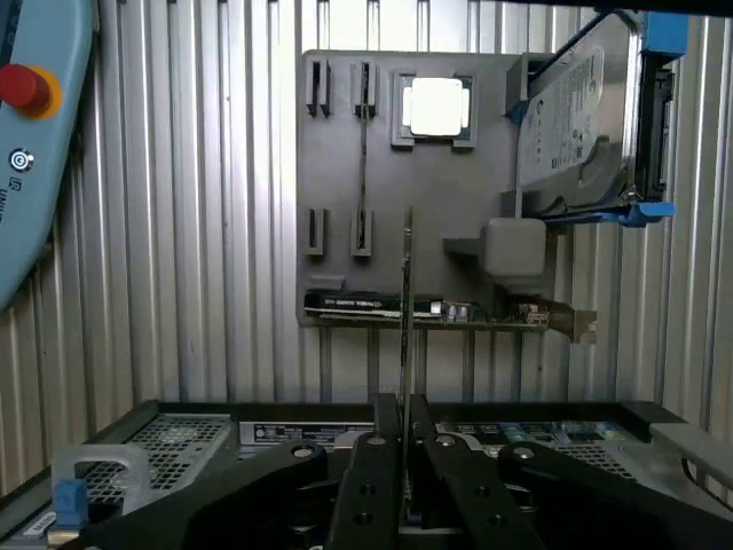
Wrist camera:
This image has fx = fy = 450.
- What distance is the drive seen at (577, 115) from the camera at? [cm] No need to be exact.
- around 25 centimeters
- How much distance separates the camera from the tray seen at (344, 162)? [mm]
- around 354 millimeters
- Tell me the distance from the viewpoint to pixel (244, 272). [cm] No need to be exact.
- around 37 centimeters
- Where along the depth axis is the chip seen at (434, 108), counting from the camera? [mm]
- around 337 millimeters
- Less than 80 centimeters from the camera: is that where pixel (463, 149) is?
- yes
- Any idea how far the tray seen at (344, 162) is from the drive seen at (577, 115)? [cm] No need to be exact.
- around 17 centimeters
